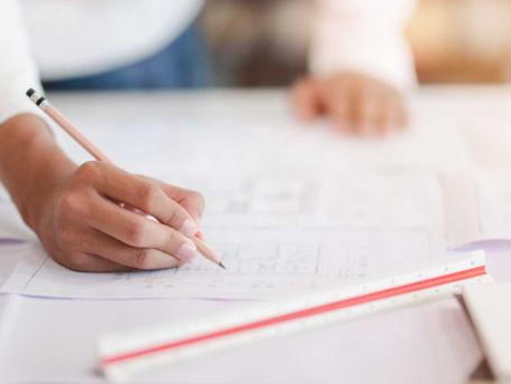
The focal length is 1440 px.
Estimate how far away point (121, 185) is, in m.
0.86
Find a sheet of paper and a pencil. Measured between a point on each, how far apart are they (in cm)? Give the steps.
Sheet of paper: at (277, 241), depth ≈ 94.2 cm
Pencil: at (102, 155), depth ≈ 90.6 cm
Offset in the image plane ≈ 12.5 cm
Depth offset = 94.2 - 90.6 = 3.6 cm
Straight-line distance = √(offset in the image plane² + depth offset²) = √(12.5² + 3.6²) = 13.0 cm
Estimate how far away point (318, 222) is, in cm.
97.4
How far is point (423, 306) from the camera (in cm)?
83.0
